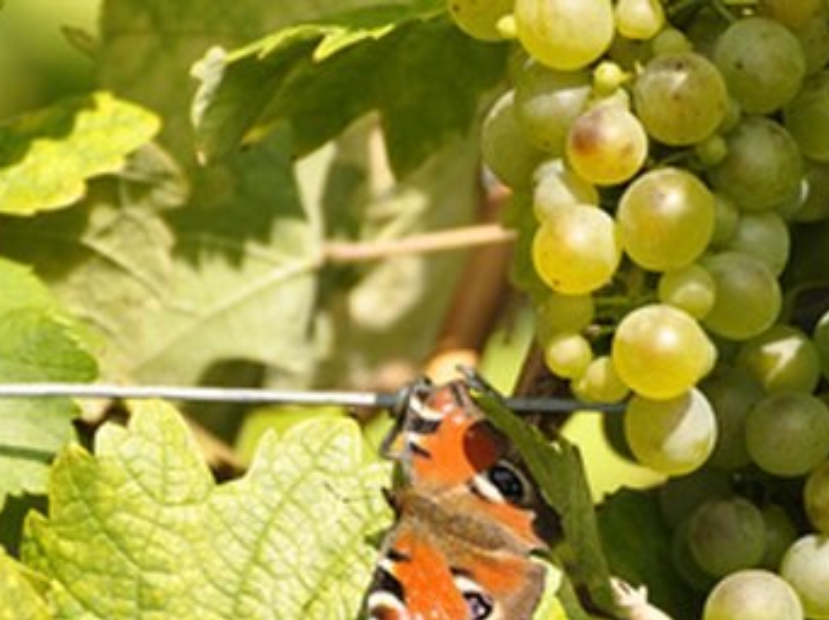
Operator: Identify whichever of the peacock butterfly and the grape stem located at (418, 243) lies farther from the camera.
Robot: grape stem
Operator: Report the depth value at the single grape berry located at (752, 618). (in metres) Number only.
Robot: 0.569
